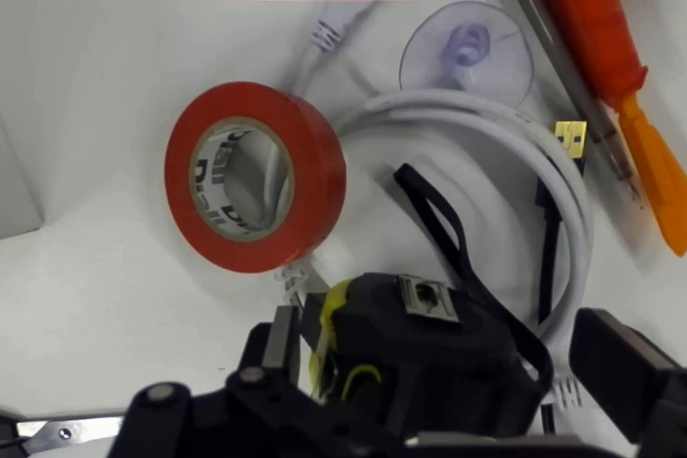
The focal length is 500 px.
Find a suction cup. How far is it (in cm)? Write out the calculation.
Pixel: (467, 53)
Endpoints: (409, 40), (531, 59)
Apparent size = √((531 - 409)² + (59 - 40)²) = 123 px
Physical size ≈ 4.4 cm
Distance = focal length × physical size / apparent size = 500 × 4.4 / 123 = 17.9 cm
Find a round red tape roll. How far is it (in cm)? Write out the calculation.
Pixel: (240, 108)
Endpoints: (224, 267), (282, 93)
Apparent size = √((282 - 224)² + (267 - 93)²) = 183 px
Physical size ≈ 6.5 cm
Distance = focal length × physical size / apparent size = 500 × 6.5 / 183 = 17.8 cm
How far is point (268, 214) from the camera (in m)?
0.197
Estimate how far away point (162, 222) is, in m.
0.212
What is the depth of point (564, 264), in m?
0.199
